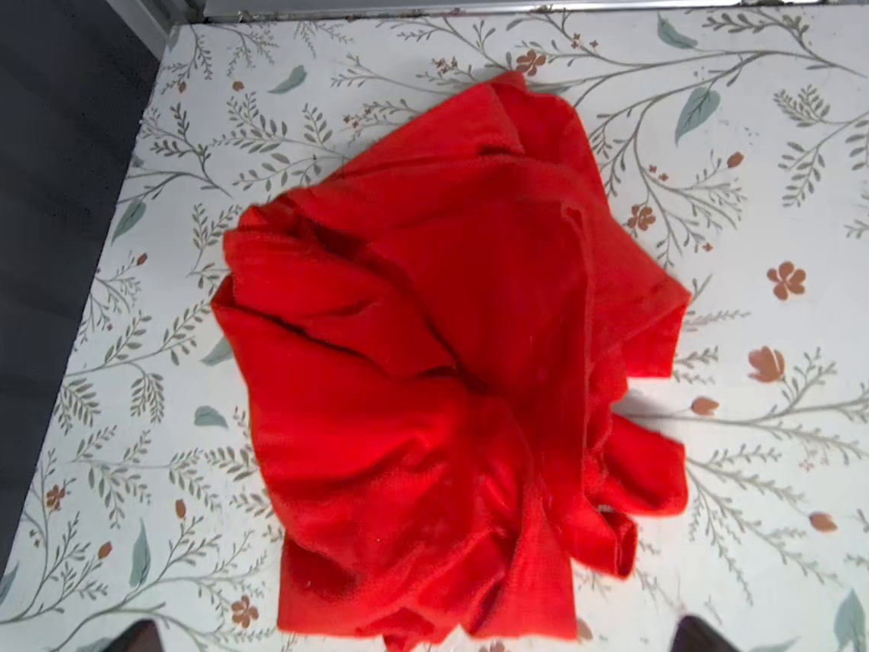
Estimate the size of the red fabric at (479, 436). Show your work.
True size ~ 19.5 cm
Endpoints: (414, 120), (520, 633)
Size in pixels = sqrt((520 - 414)**2 + (633 - 120)**2) = 524 px
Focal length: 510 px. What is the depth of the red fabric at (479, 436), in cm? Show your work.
Depth = focal length * true size / size in pixels = 510 * 19.5 / 524 = 19.0 cm
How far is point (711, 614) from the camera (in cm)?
21.7
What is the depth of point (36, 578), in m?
0.291
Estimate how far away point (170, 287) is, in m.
0.316
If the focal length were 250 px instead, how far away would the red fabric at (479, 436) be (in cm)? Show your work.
Depth = focal length * true size / size in pixels = 250 * 19.5 / 524 = 9.3 cm
